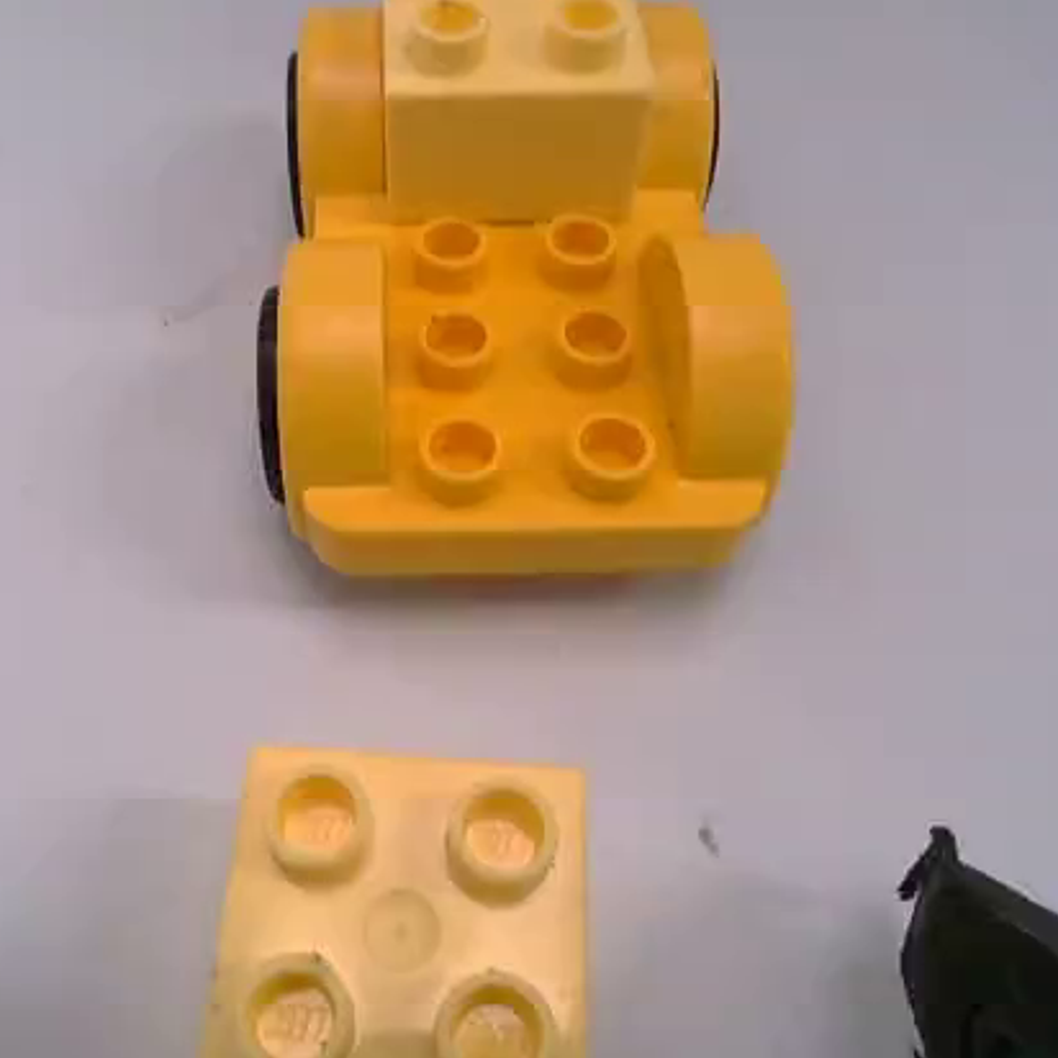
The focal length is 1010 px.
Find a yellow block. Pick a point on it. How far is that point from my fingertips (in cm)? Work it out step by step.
Where the fingertips would meet: at (417, 925), depth ≈ 9.5 cm
Yellow block: at (399, 1015), depth ≈ 8.3 cm
Forward = object depth − fingertip depth = 8.3 − 9.5 = -1.2 cm
Right of the fingertips ≈ -0.2 cm
Down from the fingertips ≈ 0.3 cm
Distance = √(forward² + right² + down²) = √((-1.2)² + (-0.2)² + 0.3²) = 1.3 cm
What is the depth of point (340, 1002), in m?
0.082
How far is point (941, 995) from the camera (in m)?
0.089
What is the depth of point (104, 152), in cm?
17.1
